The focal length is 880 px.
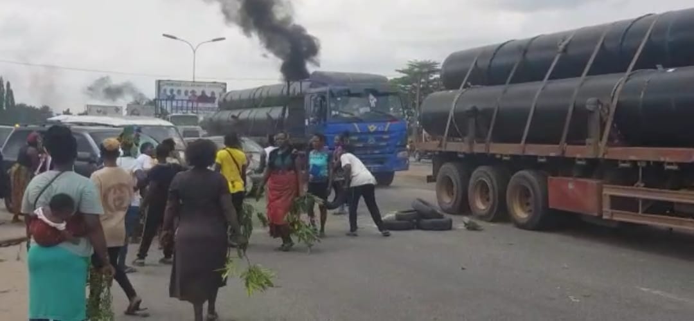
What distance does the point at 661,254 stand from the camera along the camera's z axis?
11.5 metres

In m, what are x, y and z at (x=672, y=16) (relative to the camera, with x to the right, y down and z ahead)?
(4.33, -1.92, 11.69)

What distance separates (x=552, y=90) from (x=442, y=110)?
3.47 meters

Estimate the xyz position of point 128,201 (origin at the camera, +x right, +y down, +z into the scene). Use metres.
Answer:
(-1.89, 0.36, 7.58)

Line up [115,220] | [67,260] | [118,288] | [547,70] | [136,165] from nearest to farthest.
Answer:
[67,260]
[115,220]
[118,288]
[136,165]
[547,70]

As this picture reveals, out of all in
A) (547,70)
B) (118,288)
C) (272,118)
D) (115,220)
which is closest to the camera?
(115,220)

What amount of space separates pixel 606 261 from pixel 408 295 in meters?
3.47

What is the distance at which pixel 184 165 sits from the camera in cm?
1150

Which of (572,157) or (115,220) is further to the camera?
(572,157)

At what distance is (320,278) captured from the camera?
9672mm

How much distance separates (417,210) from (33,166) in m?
6.47

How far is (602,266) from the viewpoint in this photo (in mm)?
10438

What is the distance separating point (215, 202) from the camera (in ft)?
22.4

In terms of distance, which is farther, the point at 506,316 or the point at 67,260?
the point at 506,316

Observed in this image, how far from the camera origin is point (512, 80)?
1472cm

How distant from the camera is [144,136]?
1666 cm

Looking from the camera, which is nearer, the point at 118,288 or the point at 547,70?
the point at 118,288

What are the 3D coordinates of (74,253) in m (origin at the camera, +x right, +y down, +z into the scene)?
(-1.62, 0.55, 5.22)

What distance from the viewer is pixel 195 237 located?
6.74 meters

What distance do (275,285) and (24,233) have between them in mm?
6473

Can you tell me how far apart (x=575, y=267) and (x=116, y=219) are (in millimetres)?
5510

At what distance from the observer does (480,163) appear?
633 inches

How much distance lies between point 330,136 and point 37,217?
1670 cm
